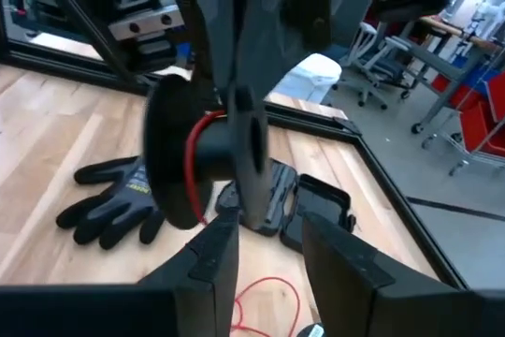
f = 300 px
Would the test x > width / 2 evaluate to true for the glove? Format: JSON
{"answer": "no"}
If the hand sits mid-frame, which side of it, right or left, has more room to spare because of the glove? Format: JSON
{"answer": "right"}
